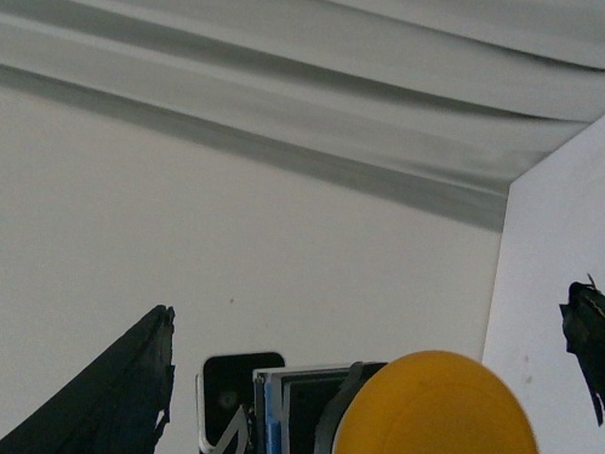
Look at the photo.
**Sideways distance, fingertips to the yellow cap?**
right 0.012 metres

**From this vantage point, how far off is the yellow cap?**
approx. 0.074 metres

